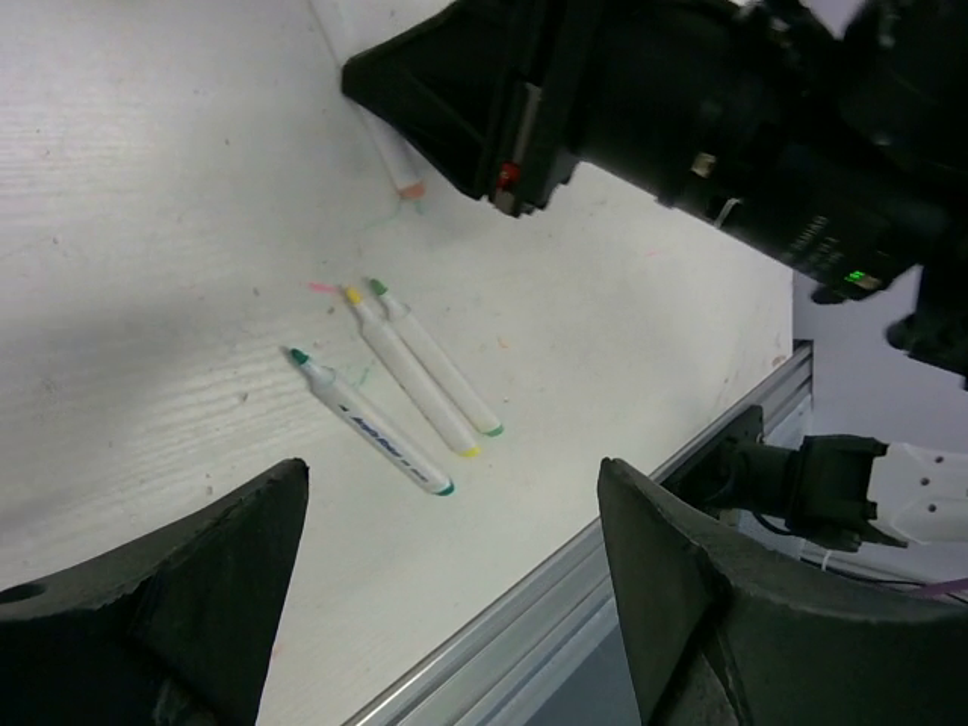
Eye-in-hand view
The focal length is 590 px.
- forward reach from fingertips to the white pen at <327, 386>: 2.9 in
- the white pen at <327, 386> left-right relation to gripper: left
